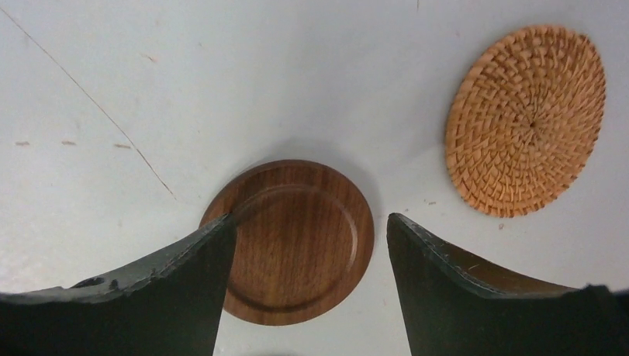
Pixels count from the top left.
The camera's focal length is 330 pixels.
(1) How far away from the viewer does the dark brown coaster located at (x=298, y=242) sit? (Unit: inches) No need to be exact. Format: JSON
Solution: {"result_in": 6}
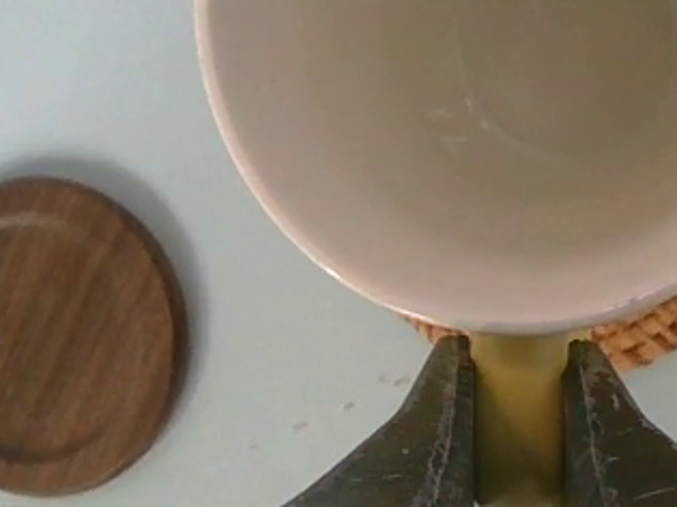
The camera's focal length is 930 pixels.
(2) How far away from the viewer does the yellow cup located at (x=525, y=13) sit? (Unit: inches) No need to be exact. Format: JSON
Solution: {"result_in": 6}
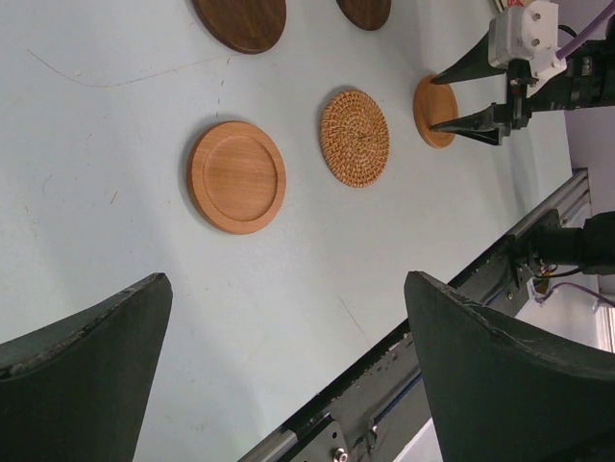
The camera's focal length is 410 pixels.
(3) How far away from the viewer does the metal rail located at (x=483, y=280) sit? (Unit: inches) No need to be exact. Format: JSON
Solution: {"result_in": 24}
